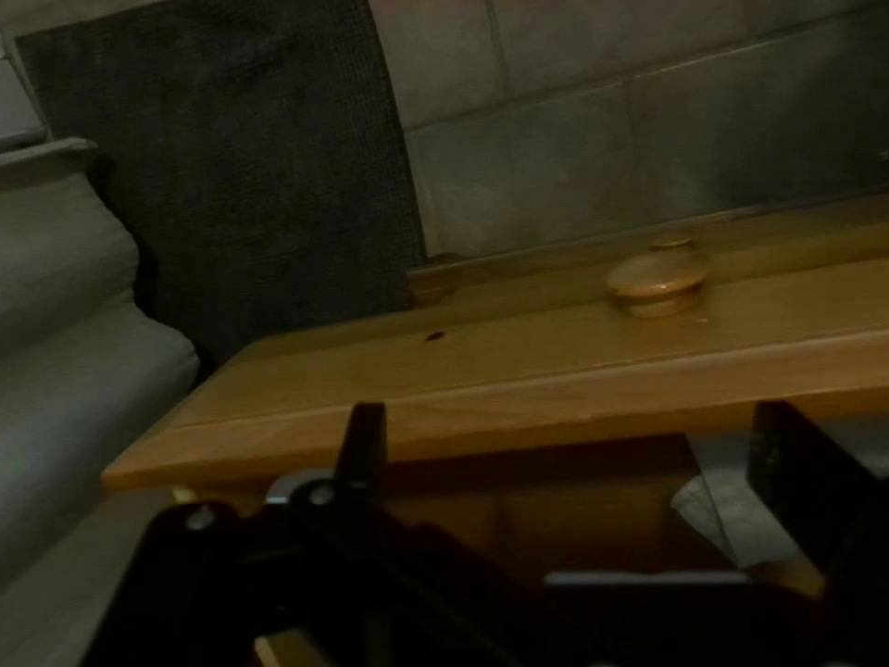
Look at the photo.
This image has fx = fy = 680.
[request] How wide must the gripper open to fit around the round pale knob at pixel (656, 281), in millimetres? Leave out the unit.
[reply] 42
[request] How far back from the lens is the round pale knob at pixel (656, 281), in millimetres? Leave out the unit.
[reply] 282
